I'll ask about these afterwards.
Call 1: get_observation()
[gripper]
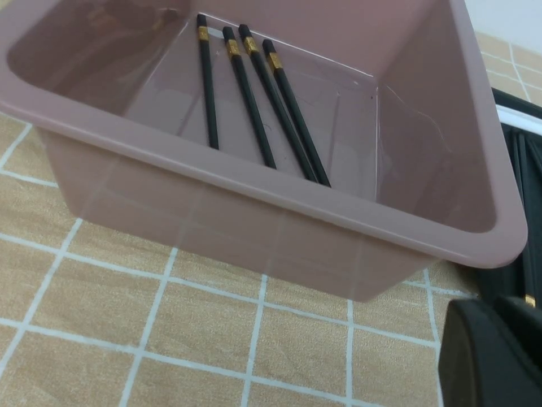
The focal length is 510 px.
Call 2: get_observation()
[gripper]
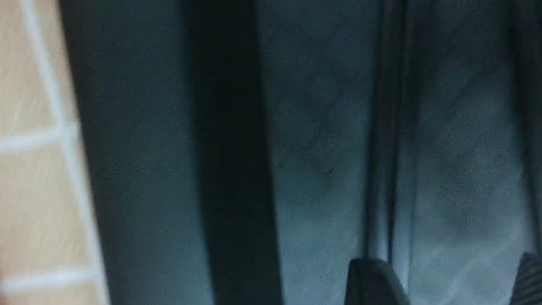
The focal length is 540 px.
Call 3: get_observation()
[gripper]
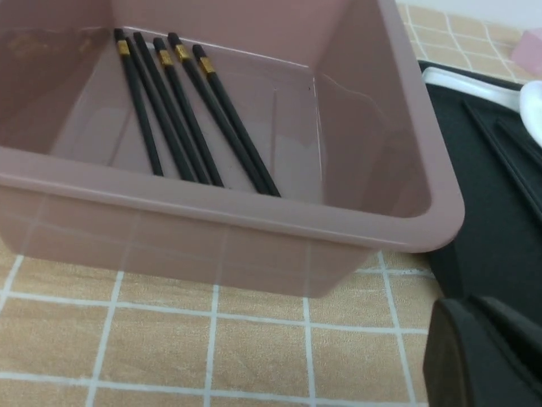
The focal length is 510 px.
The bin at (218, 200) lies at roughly 18.5 cm from the camera.
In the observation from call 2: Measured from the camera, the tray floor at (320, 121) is 14.0 cm away.
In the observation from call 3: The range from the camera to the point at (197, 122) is 35.3 cm.
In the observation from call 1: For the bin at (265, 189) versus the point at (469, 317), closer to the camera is the point at (469, 317).
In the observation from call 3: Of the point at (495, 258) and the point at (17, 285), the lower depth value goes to the point at (17, 285).
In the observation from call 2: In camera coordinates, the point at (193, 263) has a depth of 12.2 cm.
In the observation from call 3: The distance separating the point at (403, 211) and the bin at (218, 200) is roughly 9.6 cm.
